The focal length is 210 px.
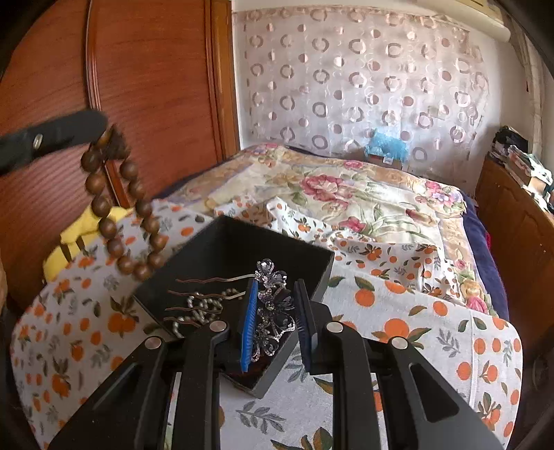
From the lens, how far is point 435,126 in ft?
4.049

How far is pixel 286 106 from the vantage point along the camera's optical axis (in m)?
1.766

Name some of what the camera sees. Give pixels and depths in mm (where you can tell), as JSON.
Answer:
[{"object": "dark crystal flower hair comb", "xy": [273, 311], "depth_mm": 112}, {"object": "orange-print cloth", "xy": [415, 328], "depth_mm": 162}, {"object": "black jewelry box", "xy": [305, 266], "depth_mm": 190}, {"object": "wooden wardrobe", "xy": [149, 86], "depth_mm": 653}, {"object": "pearl strand", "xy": [198, 316]}]

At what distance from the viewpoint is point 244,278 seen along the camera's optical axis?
0.221 metres

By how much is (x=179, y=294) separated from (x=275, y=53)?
2129 millimetres

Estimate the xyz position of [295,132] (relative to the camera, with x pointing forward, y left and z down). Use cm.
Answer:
(189.4, -19.3, -97.8)

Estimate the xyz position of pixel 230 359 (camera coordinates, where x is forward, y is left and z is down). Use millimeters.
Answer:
(65, 16, 45)

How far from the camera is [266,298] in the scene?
117 millimetres

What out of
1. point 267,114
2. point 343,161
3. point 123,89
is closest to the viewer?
point 123,89

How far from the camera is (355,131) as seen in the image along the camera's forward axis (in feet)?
5.401

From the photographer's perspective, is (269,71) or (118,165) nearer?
(118,165)

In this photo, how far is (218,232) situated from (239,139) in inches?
88.47

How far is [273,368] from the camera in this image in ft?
0.379

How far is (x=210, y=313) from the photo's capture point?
0.181m

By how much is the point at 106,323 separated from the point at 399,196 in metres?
1.120

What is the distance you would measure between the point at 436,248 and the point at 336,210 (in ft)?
1.402

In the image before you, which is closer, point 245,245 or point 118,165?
point 245,245

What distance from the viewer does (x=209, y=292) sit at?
0.676ft
